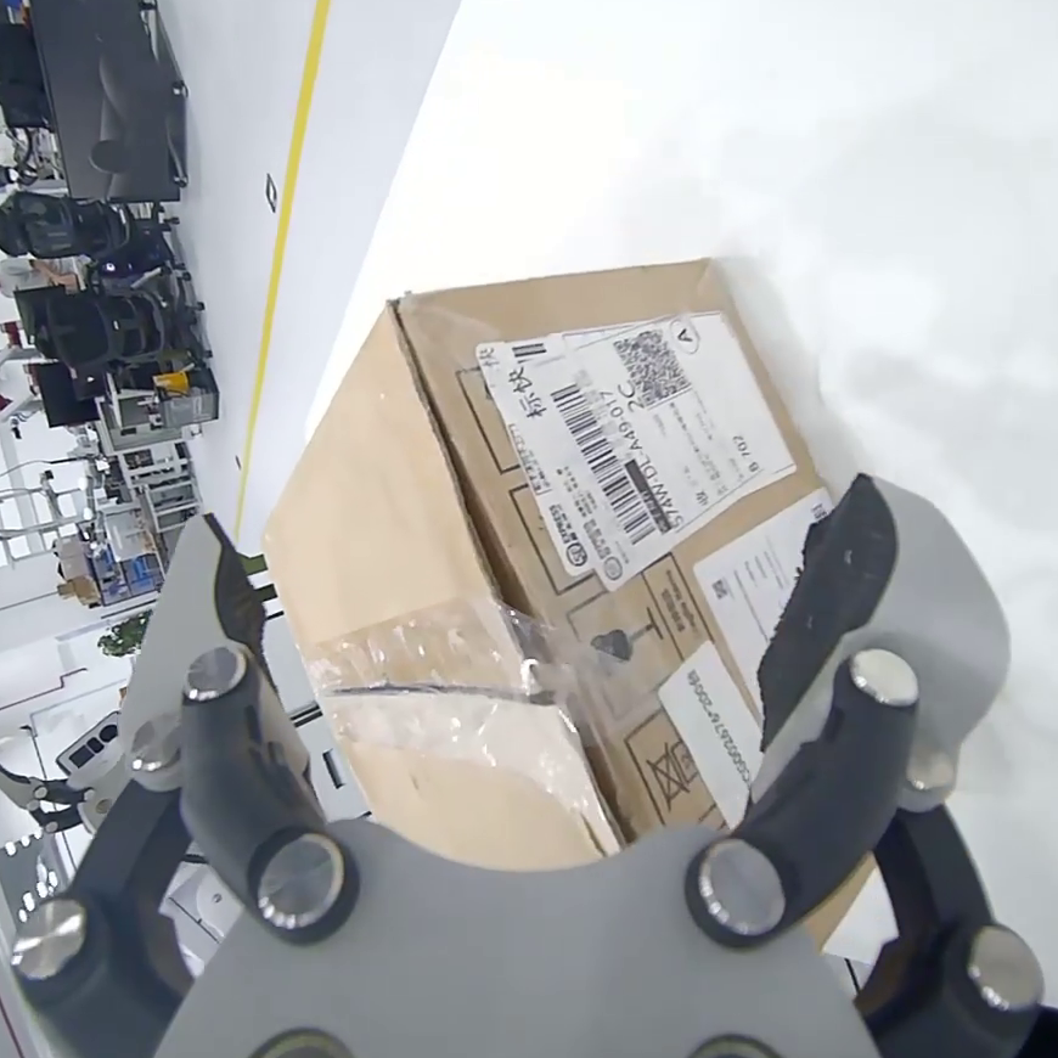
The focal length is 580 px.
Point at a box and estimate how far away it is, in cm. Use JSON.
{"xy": [463, 470], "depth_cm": 16.3}
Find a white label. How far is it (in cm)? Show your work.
Location: (642, 429)
Edge pixels: (598, 328), (687, 536)
Size in the image = √((687 − 598)² + (536 − 328)²) = 226 px
Actual size ≈ 7.7 cm
Depth = focal length × actual size ÷ size in the image = 580 × 7.7 ÷ 226 = 19.8 cm
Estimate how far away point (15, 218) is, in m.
3.10
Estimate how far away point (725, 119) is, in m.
0.24
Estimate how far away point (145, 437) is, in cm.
402.4
